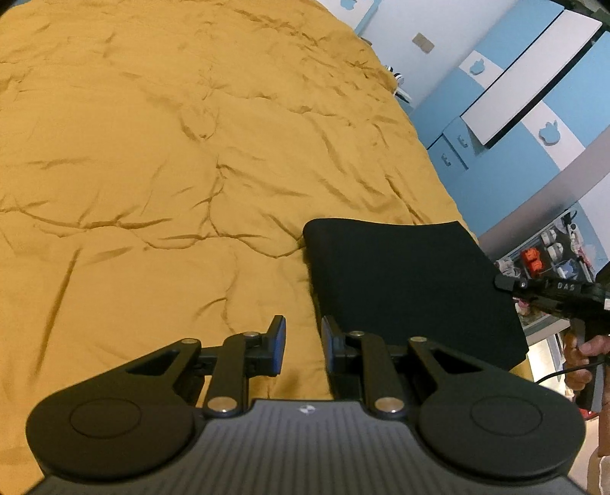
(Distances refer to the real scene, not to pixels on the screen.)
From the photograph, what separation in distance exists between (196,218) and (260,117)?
242mm

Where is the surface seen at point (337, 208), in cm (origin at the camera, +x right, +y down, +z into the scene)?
(4.0, -5.9, 36.4)

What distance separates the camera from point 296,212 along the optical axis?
322 millimetres

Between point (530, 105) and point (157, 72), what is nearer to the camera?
point (157, 72)

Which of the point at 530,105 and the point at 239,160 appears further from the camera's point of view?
the point at 530,105

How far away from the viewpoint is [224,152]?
324 millimetres

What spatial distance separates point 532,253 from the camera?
132.7 centimetres

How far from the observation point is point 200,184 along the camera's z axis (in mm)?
277

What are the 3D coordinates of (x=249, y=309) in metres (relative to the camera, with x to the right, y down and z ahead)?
(-0.046, 0.045, 0.225)

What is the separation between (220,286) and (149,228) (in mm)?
81

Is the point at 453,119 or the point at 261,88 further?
the point at 453,119

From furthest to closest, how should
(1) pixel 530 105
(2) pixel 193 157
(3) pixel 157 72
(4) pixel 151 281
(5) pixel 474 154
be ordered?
(5) pixel 474 154 → (1) pixel 530 105 → (3) pixel 157 72 → (2) pixel 193 157 → (4) pixel 151 281

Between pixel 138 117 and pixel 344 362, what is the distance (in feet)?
1.172

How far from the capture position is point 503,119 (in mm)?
1248

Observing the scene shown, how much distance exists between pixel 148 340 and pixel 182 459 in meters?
0.153

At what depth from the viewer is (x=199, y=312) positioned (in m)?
0.201

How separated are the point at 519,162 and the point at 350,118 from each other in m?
1.240

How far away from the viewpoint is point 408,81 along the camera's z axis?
1.739 m

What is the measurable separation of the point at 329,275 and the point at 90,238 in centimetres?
20.9

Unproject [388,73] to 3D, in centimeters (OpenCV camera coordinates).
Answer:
(38.0, -84.0, 109.3)

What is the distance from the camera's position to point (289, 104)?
48.0cm

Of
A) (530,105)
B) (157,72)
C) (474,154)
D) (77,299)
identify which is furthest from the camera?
(474,154)

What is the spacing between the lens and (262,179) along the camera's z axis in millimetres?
327
